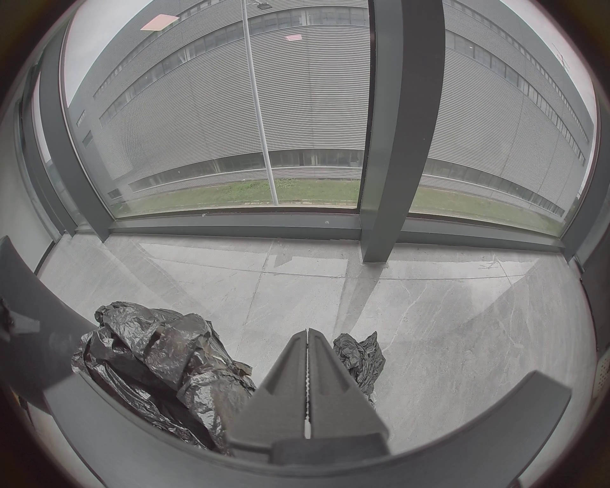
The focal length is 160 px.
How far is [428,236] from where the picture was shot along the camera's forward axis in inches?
16.45

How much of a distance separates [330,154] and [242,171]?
0.847 ft

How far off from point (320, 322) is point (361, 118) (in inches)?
18.08

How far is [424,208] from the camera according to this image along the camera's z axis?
1.475ft

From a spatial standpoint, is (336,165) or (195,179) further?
(195,179)

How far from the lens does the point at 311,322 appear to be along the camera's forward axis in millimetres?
323

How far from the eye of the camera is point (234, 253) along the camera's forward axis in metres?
0.47

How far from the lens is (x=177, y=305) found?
0.36m

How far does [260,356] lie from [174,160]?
633 mm

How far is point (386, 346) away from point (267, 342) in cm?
24.0

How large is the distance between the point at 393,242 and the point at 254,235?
39.0cm

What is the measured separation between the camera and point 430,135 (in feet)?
0.58

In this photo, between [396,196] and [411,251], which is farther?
[411,251]

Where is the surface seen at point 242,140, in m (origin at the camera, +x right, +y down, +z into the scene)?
(-0.164, -0.277, 0.378)

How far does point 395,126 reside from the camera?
7.37 inches

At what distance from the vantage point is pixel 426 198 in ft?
1.39

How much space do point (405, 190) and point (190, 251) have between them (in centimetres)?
62.5

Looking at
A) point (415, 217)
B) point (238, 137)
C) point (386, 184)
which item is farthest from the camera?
point (415, 217)

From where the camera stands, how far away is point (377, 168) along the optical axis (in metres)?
0.29

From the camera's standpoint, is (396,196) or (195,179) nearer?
(396,196)

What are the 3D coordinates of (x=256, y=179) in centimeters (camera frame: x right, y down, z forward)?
(-14.4, -19.4, 45.9)

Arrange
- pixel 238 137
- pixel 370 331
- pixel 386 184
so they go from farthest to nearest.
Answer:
pixel 238 137 > pixel 370 331 > pixel 386 184

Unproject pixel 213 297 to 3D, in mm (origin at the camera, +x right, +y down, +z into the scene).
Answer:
(-229, 134, 373)
